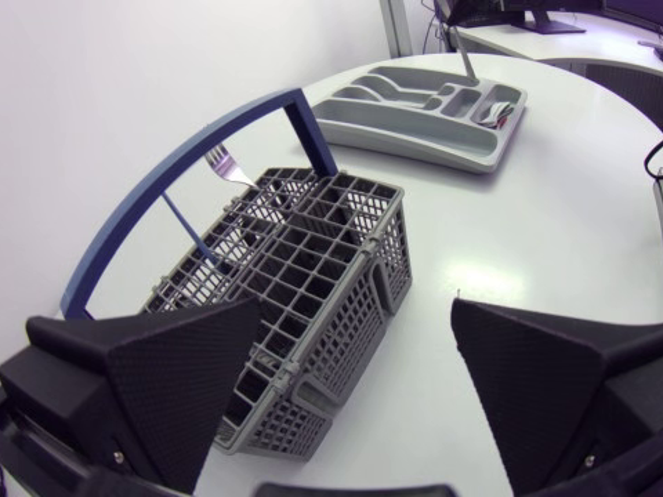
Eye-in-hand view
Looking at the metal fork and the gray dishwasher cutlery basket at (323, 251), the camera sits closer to the gray dishwasher cutlery basket.
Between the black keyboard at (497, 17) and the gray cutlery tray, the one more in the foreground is the gray cutlery tray.
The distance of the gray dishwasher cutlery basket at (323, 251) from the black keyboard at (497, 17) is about 141cm.
